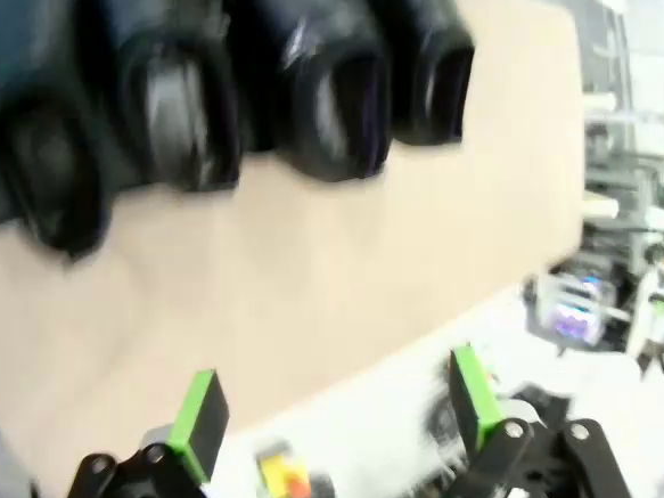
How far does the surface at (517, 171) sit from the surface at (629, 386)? ~58.0 centimetres
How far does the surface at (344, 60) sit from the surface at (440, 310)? ~48.6 centimetres
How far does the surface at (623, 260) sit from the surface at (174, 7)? ~297.0 centimetres
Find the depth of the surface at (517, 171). ~70.6 centimetres
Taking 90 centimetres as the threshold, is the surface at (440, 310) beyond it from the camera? no
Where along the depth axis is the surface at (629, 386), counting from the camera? ~74.6 centimetres
